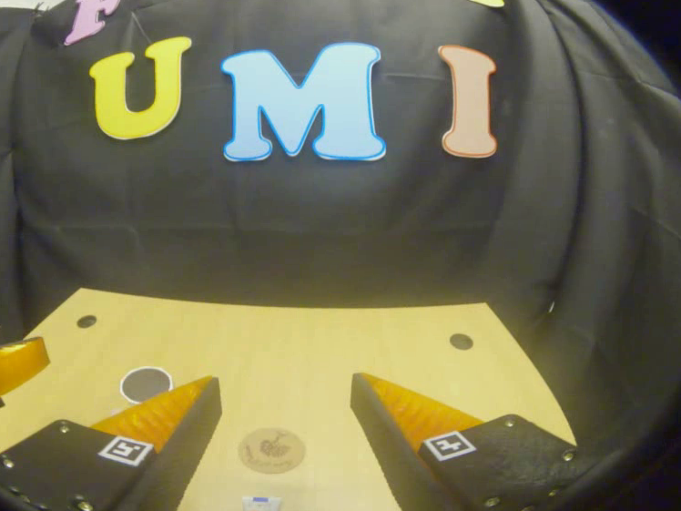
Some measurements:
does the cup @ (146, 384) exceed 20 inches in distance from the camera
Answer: no
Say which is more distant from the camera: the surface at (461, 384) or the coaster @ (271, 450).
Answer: the surface at (461, 384)
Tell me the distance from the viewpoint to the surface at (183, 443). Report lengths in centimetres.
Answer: 7.3 centimetres
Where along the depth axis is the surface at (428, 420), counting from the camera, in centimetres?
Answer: 9.7 centimetres
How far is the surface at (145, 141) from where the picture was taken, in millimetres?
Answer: 530 millimetres
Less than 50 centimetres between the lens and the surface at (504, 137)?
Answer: no
